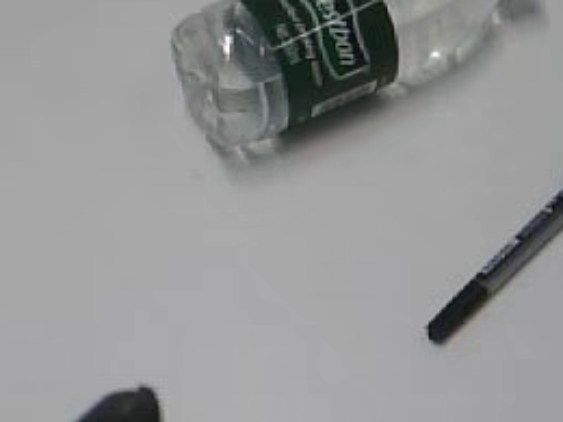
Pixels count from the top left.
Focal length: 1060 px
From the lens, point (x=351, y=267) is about 416 millimeters away.
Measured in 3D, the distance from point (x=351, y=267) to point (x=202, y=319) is 61 millimeters.
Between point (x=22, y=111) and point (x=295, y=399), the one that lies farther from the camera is point (x=22, y=111).
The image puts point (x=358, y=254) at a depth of 420 millimeters.
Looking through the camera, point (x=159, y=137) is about 460 millimeters away.
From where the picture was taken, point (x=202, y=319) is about 405 millimeters away.
